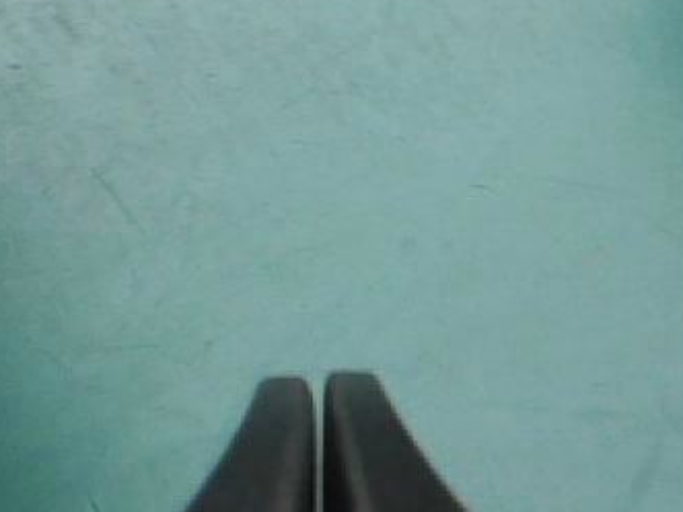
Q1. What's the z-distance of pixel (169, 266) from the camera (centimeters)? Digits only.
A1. 31.3

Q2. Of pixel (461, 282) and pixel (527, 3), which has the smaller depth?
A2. pixel (461, 282)

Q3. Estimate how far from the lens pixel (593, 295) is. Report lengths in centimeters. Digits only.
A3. 30.7

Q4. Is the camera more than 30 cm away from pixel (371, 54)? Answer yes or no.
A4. yes

